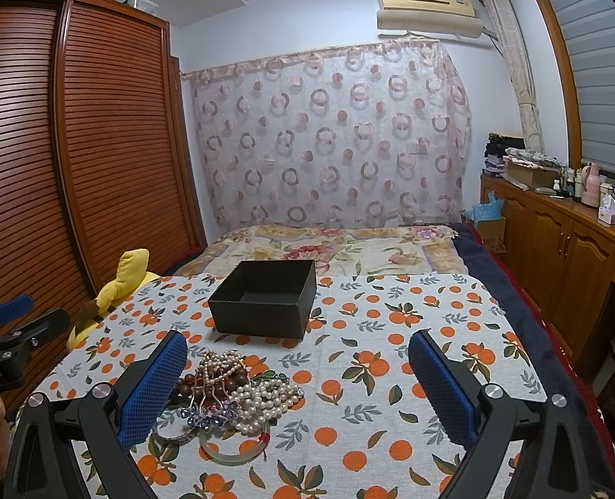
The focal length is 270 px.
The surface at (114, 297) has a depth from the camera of 60 cm.
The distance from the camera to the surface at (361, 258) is 122 cm.
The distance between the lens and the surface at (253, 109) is 204 cm.
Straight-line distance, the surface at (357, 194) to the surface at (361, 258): 109 cm.
